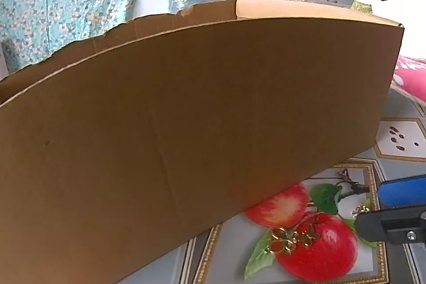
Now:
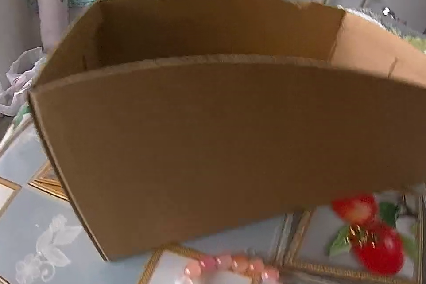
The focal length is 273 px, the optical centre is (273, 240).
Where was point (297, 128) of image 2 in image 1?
[107, 144]
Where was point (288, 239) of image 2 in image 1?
[191, 271]
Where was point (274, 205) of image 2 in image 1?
[158, 237]
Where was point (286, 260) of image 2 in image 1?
out of view
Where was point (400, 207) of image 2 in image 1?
[343, 185]
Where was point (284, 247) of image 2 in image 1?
[186, 282]
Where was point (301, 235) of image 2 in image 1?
[207, 262]
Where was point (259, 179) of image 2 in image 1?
[110, 216]
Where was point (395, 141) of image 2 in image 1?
[280, 106]
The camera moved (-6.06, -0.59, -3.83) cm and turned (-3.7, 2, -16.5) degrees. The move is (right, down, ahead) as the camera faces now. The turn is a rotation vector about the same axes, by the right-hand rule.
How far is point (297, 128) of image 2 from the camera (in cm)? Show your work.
Same point in image 1: (107, 144)
Lens distortion: too large to triangulate
Estimated depth ≈ 11.5 cm
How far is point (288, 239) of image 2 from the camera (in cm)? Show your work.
Same point in image 1: (191, 271)
Lens distortion: small
Without the rotation = (191, 271) rotated by (3.7, -2, 16.5) degrees = (178, 228)
Shift in x = 178 - 288 = -110 px
Pixels from centre = 178 - 273 = -95 px
Depth = (focal length * move right - pixels from centre * move ahead) / shift = (273 * (-6.06) - (-95) * (-3.83)) / (-110) = (-1654.38 - 363.85) / (-110) = -2018.23 / (-110) = 18.3 cm
